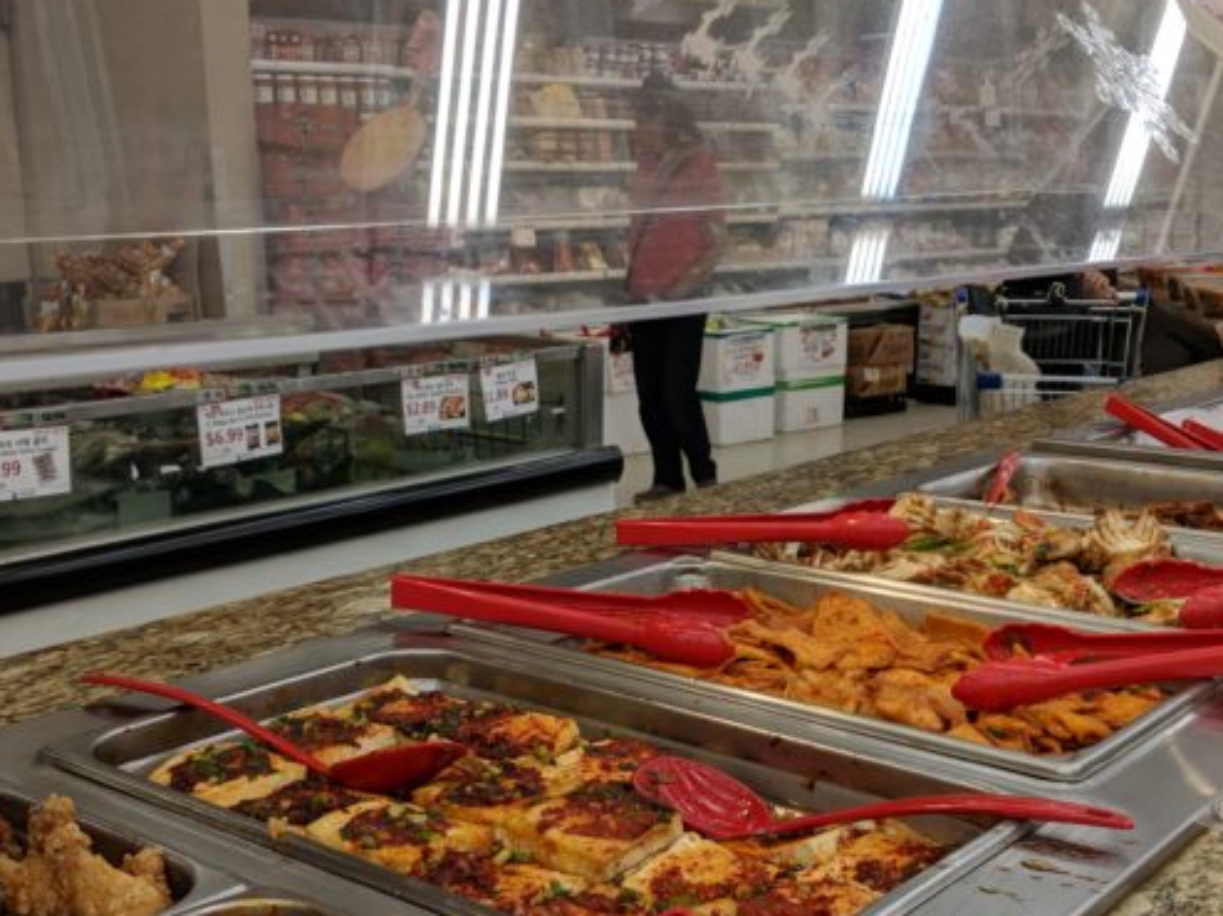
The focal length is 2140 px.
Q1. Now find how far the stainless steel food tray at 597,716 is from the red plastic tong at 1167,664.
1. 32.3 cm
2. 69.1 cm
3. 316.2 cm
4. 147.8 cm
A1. 1

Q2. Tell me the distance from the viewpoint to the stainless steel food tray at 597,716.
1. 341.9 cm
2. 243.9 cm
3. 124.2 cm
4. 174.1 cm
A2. 3

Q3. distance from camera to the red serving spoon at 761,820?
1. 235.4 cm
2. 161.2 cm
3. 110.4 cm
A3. 3

